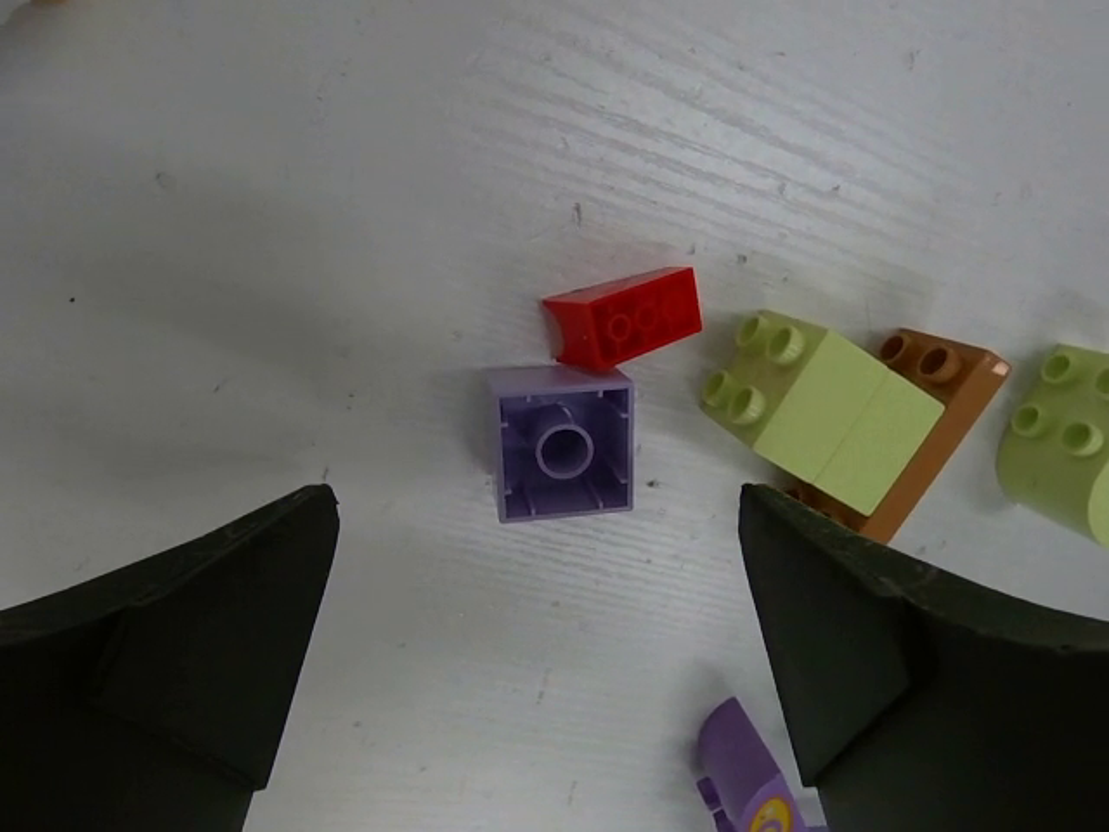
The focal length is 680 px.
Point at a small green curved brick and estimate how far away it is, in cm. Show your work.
Position in the image: (1052, 455)
Edge pixels: (1052, 352), (1052, 519)
Size in pixels = 519 - 352 = 167 px
Physical size ~ 4.7 cm
Depth = focal length * physical size / size in pixels = 680 * 4.7 / 167 = 19.1 cm
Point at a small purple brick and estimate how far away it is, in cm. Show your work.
Position in the image: (560, 416)
Edge pixels: (559, 367), (571, 515)
Size in pixels = sqrt((571 - 559)**2 + (515 - 367)**2) = 148 px
Physical size ~ 3.5 cm
Depth = focal length * physical size / size in pixels = 680 * 3.5 / 148 = 16.1 cm
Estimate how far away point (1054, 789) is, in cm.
6.0
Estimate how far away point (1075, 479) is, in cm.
17.8
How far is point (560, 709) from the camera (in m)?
0.201
